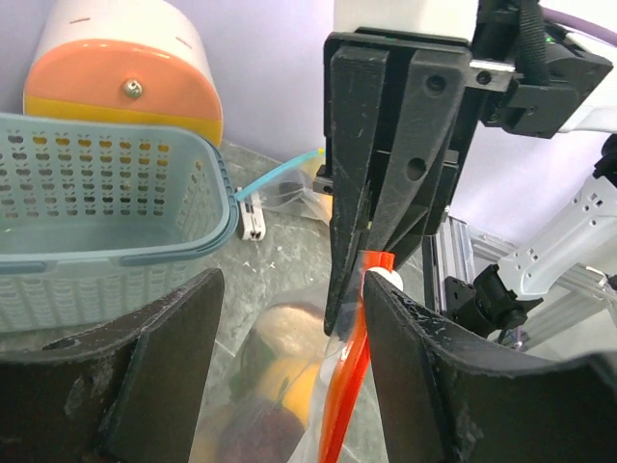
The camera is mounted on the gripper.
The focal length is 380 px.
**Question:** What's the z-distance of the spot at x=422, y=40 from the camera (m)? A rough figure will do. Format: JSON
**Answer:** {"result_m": 0.15}

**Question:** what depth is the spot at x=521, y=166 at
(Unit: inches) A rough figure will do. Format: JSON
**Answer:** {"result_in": 30}

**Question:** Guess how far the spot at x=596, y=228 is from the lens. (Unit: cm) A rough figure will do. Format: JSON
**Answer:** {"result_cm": 44}

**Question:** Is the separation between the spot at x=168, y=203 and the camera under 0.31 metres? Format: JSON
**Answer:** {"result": false}

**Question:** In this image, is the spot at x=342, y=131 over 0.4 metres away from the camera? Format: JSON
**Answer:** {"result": false}

